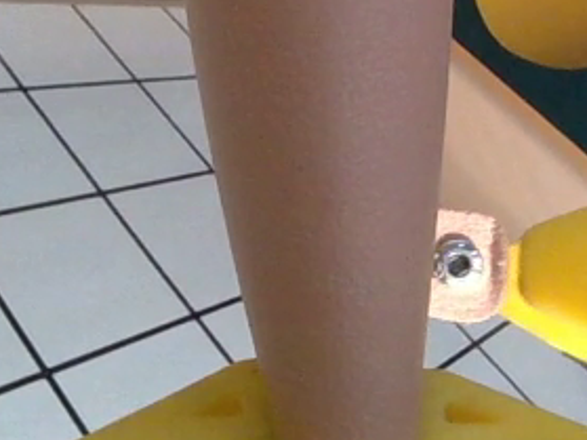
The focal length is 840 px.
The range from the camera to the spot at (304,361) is 67mm.
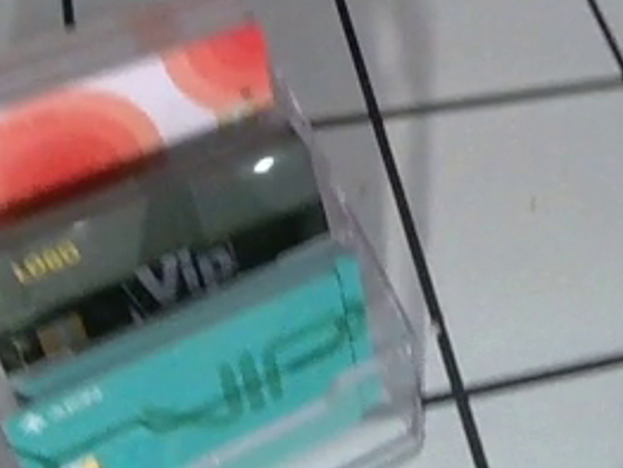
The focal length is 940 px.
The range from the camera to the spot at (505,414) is 284mm.
